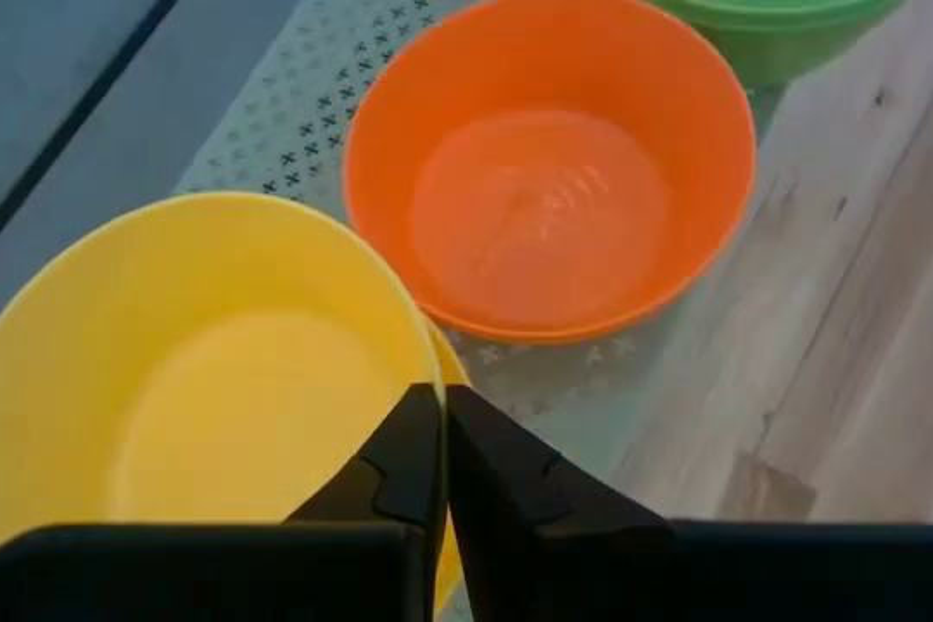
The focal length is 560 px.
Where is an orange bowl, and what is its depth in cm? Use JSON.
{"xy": [550, 149], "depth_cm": 20.9}
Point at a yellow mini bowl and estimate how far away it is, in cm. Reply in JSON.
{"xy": [192, 365], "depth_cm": 15.2}
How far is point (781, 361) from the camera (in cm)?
30.3
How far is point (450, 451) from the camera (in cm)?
9.2
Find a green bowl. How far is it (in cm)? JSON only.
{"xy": [776, 37], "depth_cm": 17.1}
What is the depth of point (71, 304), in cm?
13.2
